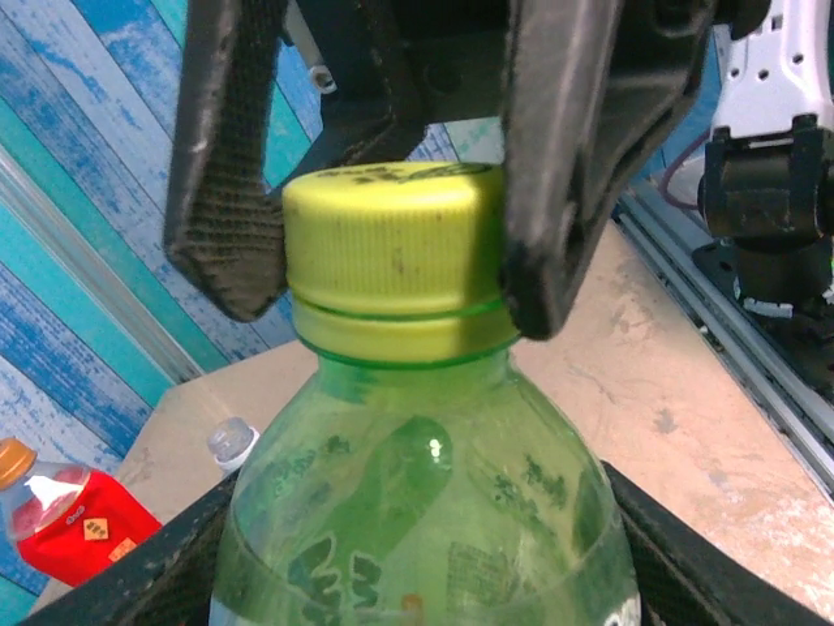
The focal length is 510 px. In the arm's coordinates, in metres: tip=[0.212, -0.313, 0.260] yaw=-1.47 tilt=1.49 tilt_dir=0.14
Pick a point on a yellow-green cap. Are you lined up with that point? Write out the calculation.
Yellow-green cap: at (392, 254)
Going straight down, the gripper lands at: (422, 490)
Gap right in the image ~ 0.022 m, ignoring height (the point only appears left of the landing spot because of the viewpoint)
Gap up in the image ~ -0.012 m, ignoring height (the point only appears above the landing spot because of the viewpoint)
Image right, in the arm's axes = (cos(yaw), sin(yaw)) = (cos(-1.47), sin(-1.47)) = (0.101, -0.995)
Image up, in the arm's axes = (-sin(yaw), cos(yaw)) = (0.995, 0.101)
Move = gap right * image right + gap up * image up = 0.022 * (0.101, -0.995) + (-0.012) * (0.995, 0.101) = (-0.010, -0.023) m
Goal = tip + move = (0.212, -0.313) + (-0.010, -0.023) = (0.202, -0.336) m
Length of the move = sqrt((-0.010)**2 + (-0.023)**2) = 0.025 m
Lined up (within 0.02 m)? 0.025 >= 0.02, so no
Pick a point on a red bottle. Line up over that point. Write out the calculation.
Red bottle: at (59, 523)
Going straight down, the gripper lands at: (422, 490)
Gap right in the image ~ -0.285 m
Gap up in the image ~ 0.129 m, ignoring height (the point only appears below the landing spot because of the viewpoint)
Image right, in the arm's axes = (cos(yaw), sin(yaw)) = (cos(-1.47), sin(-1.47)) = (0.101, -0.995)
Image up, in the arm's axes = (-sin(yaw), cos(yaw)) = (0.995, 0.101)
Move = gap right * image right + gap up * image up = -0.285 * (0.101, -0.995) + 0.129 * (0.995, 0.101) = (0.100, 0.297) m
Goal = tip + move = (0.212, -0.313) + (0.100, 0.297) = (0.312, -0.016) m
Length of the move = sqrt(0.100**2 + 0.297**2) = 0.313 m
Already lined up (within 0.02 m)? 0.313 >= 0.02, so no
